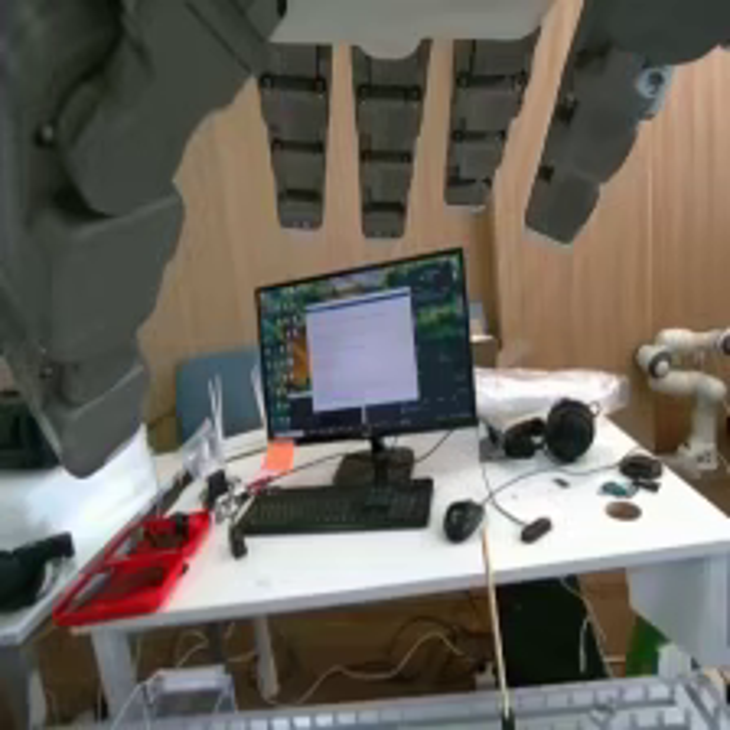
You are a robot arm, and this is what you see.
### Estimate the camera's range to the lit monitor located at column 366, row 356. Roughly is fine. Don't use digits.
forty-four inches

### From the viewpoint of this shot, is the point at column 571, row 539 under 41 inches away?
yes

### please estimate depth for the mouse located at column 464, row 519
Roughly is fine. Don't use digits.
thirty-three inches

